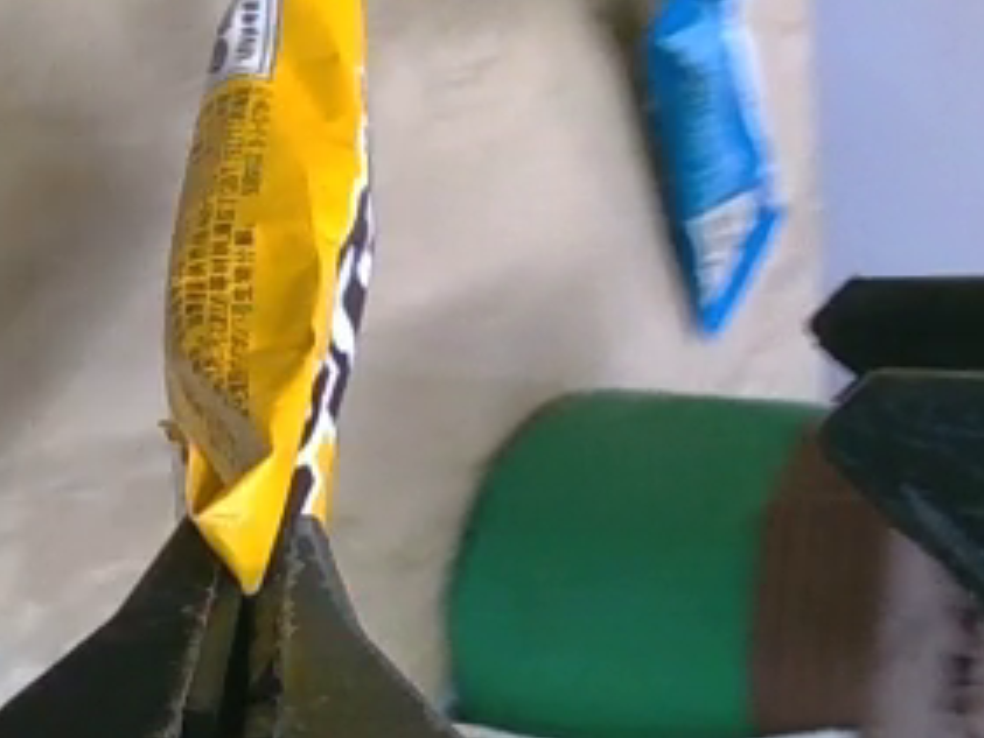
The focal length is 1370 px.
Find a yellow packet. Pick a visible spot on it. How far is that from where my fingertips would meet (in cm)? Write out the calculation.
Where the fingertips would meet: at (258, 541), depth ≈ 14.8 cm
Yellow packet: at (278, 215), depth ≈ 14.1 cm
Ahead = object depth − fingertip depth = 14.1 − 14.8 = -0.7 cm
Right of the fingertips ≈ 0.2 cm
Down from the fingertips ≈ -3.5 cm
Total distance = √(ahead² + right² + down²) = √((-0.7)² + 0.2² + (-3.5)²) = 3.6 cm
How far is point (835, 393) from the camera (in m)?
0.607
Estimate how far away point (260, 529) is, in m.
0.120
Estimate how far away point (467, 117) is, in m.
0.334
